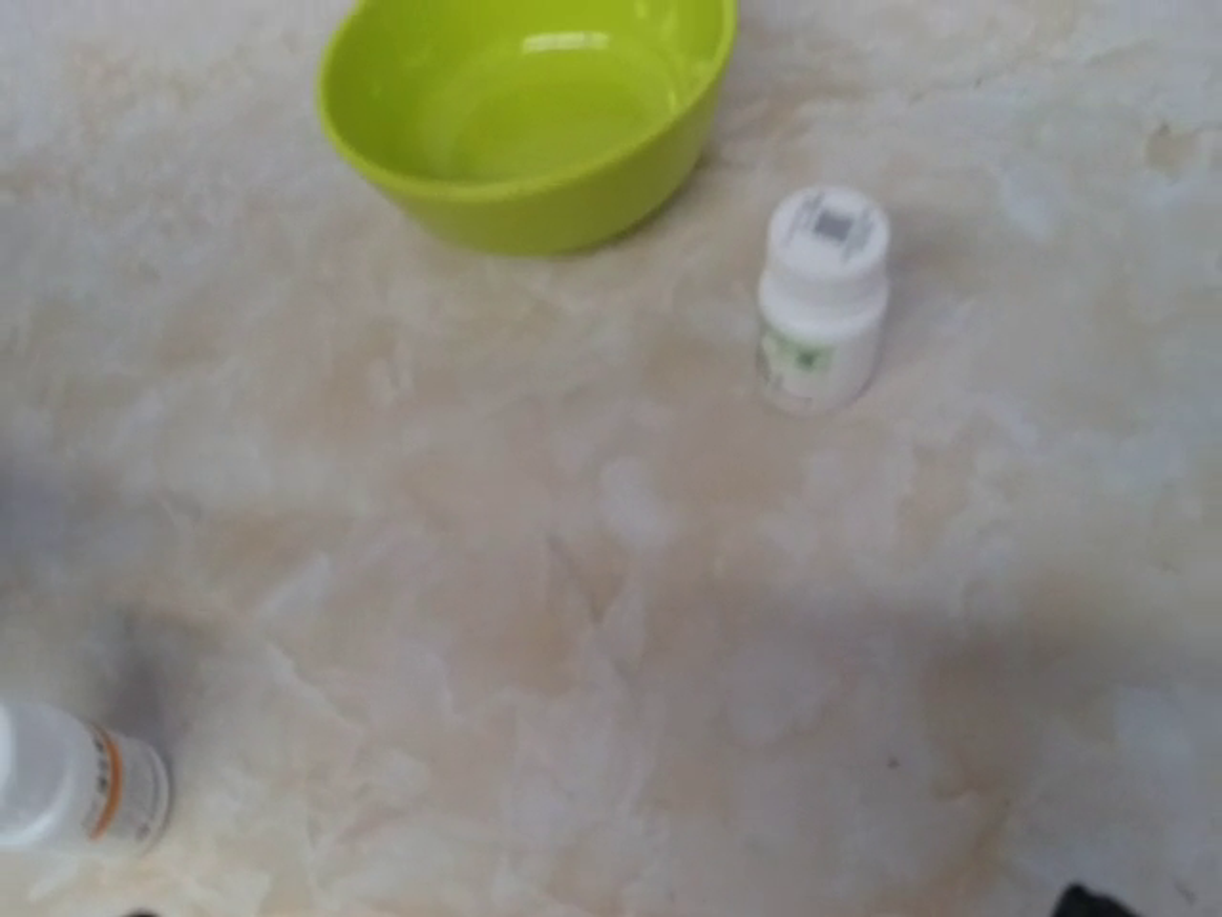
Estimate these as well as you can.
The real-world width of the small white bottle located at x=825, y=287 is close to 1.1 inches.
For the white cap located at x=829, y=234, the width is 1.0 inches.
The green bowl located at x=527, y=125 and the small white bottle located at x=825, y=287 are 5.1 inches apart.
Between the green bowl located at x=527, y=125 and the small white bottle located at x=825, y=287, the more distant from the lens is the green bowl.
